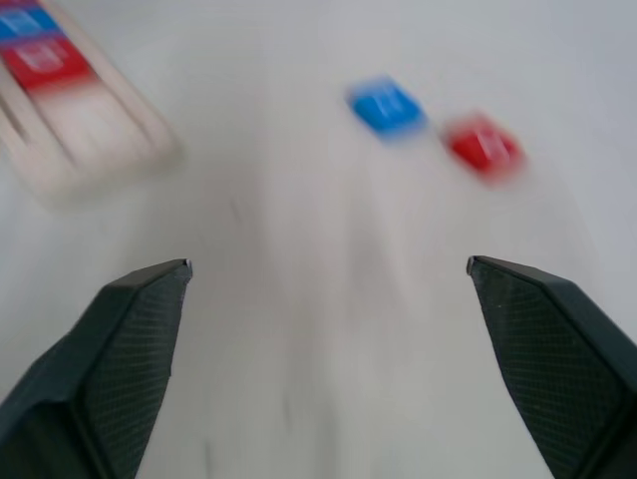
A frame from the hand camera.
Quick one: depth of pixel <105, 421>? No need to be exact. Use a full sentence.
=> Pixel <105, 421> is at a depth of 6 cm.
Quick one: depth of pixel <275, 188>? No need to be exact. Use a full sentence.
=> Pixel <275, 188> is at a depth of 19 cm.
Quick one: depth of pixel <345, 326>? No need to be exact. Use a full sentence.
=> Pixel <345, 326> is at a depth of 16 cm.
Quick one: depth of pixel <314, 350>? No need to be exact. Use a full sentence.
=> Pixel <314, 350> is at a depth of 15 cm.
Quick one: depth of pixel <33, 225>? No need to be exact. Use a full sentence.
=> Pixel <33, 225> is at a depth of 16 cm.
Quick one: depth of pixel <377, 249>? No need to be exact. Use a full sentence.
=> Pixel <377, 249> is at a depth of 18 cm.
